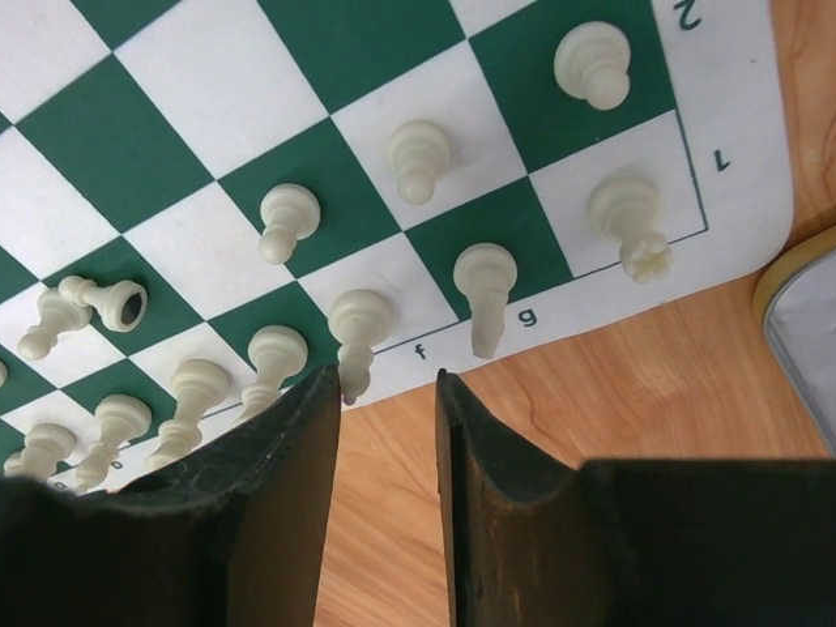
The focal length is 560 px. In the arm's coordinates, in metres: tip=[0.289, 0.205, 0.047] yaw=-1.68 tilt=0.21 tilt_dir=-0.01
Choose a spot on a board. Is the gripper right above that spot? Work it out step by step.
Board: pixel (84, 129)
Where the gripper would land: (390, 308)
Offset right in the picture ~ -0.077 m
Offset up in the picture ~ 0.056 m
Picture right, in the arm's axes = (cos(yaw), sin(yaw)) = (cos(-1.68), sin(-1.68)) = (-0.109, -0.994)
Picture up, in the arm's axes = (-sin(yaw), cos(yaw)) = (0.994, -0.109)
Move = offset right * picture right + offset up * picture up = -0.077 * (-0.109, -0.994) + 0.056 * (0.994, -0.109) = (0.064, 0.070) m
Goal = tip + move = (0.289, 0.205) + (0.064, 0.070) = (0.353, 0.275) m
Length of the move = sqrt(0.064**2 + 0.070**2) = 0.095 m
Lined up (within 0.02 m)? 0.095 >= 0.02, so no
